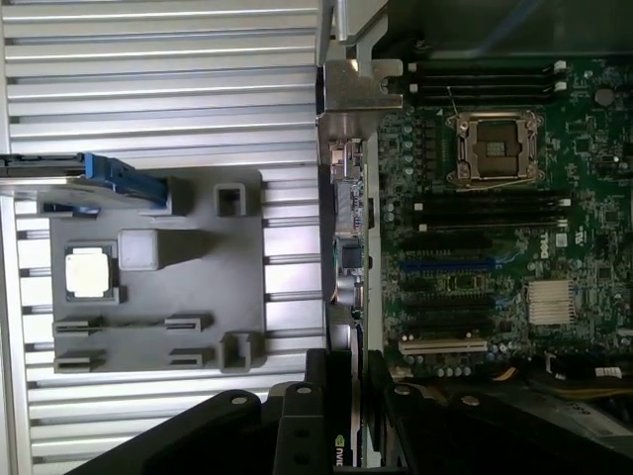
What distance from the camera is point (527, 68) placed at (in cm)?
38.9

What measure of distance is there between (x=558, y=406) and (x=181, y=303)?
369mm

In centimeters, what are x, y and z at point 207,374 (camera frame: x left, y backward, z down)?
(11.7, -41.3, 14.1)

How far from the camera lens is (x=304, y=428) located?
0.299 ft

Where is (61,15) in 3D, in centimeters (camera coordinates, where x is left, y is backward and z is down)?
(26.4, -40.0, -23.4)

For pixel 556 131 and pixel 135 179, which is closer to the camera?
pixel 135 179

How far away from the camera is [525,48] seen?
37.6cm

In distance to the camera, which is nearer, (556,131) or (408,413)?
(408,413)

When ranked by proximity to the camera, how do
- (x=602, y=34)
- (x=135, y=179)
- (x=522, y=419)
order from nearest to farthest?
(x=522, y=419)
(x=135, y=179)
(x=602, y=34)

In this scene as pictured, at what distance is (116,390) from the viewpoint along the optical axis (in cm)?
41.1

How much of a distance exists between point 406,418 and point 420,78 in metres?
0.363

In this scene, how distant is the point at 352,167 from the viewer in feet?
0.520

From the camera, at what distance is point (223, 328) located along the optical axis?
1.335 feet

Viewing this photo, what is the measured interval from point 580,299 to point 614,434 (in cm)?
14.1

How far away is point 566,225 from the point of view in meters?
0.398

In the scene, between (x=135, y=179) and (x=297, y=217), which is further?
(x=297, y=217)

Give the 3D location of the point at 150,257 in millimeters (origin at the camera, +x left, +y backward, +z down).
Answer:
(113, -266, 11)

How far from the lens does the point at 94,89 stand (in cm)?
40.3

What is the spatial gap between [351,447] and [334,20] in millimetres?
263

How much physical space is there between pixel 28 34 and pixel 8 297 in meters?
0.274

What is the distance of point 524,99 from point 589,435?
1.009 feet

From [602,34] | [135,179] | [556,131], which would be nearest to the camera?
[135,179]

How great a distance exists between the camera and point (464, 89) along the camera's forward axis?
1.277 ft
